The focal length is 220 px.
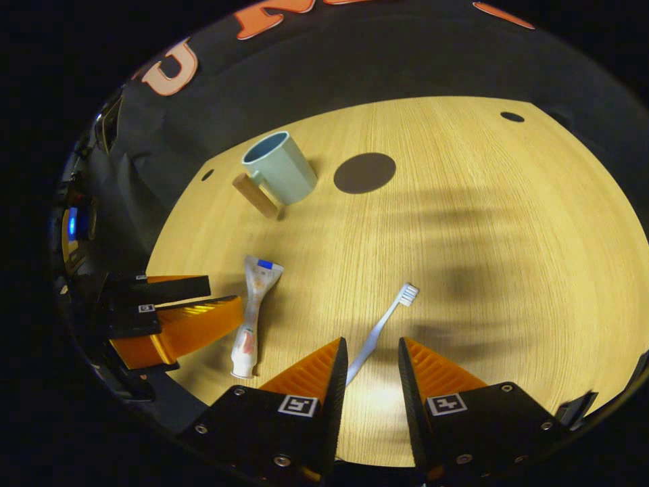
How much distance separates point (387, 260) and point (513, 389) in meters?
0.18

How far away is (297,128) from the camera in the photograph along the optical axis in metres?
0.50

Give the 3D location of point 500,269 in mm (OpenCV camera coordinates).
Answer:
(169, 28, 158)

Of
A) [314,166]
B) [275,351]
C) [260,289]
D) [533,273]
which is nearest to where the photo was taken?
[533,273]

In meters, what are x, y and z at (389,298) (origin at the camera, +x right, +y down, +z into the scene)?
(0.062, 0.061, 0.196)

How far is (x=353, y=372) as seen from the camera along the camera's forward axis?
172 millimetres

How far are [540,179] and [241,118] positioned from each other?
73.1cm

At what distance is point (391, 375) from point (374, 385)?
21mm

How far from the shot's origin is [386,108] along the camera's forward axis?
1.290ft

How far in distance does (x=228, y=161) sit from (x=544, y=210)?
74.1 centimetres

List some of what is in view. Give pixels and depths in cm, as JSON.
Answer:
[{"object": "toothbrush", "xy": [383, 321], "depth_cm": 18.5}, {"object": "cup", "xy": [278, 169], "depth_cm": 26.5}]

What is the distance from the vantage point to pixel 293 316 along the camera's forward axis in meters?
0.23

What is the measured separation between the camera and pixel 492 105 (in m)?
0.28

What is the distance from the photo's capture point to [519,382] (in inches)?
3.66

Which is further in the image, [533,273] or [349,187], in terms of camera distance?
[349,187]

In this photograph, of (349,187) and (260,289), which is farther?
(349,187)

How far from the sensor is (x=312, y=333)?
8.30 inches

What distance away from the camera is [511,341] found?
0.394 feet
